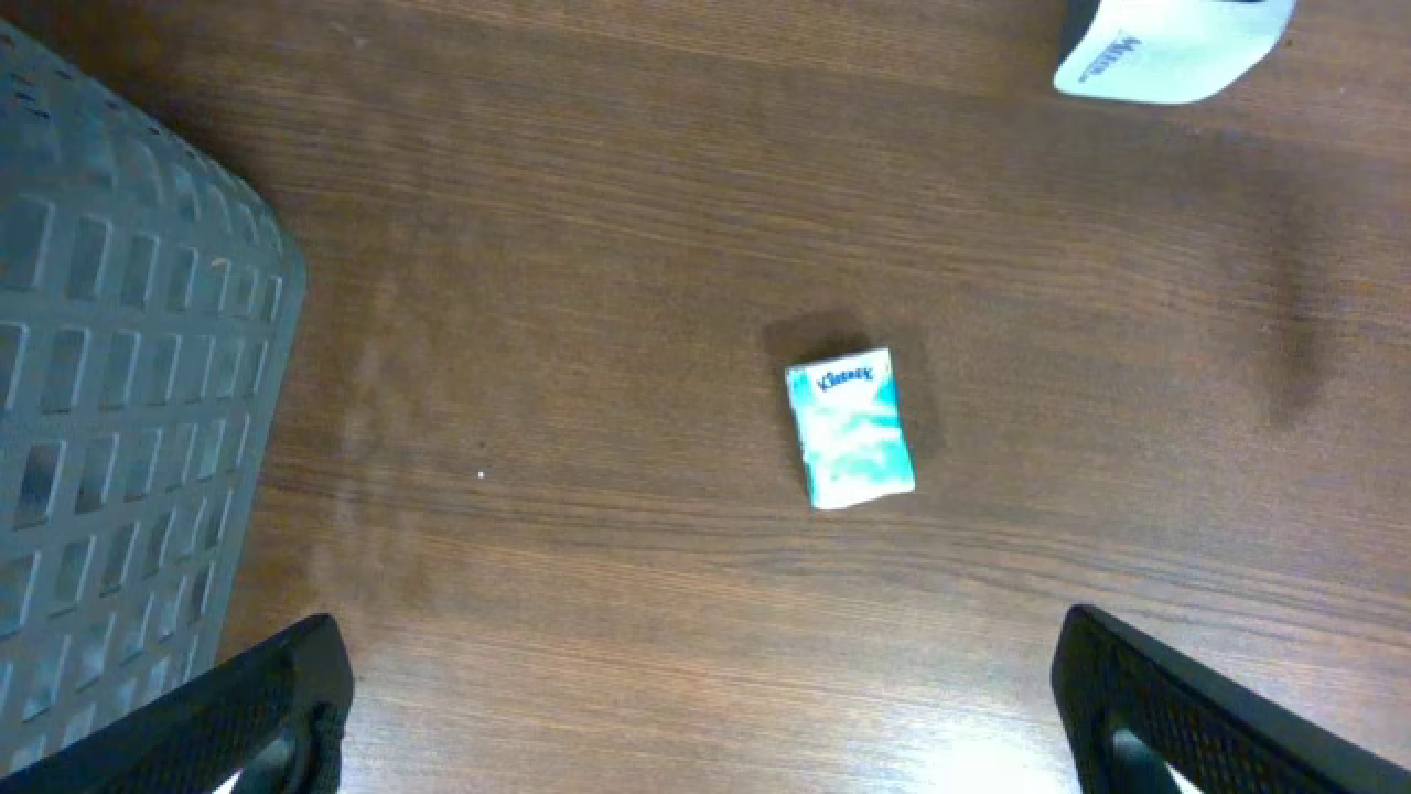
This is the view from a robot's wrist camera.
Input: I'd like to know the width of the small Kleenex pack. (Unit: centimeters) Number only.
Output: 5.2
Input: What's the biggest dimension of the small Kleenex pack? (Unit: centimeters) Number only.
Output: 7.4
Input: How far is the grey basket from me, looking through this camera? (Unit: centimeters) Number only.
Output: 24.0
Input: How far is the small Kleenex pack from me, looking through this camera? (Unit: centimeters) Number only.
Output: 36.2
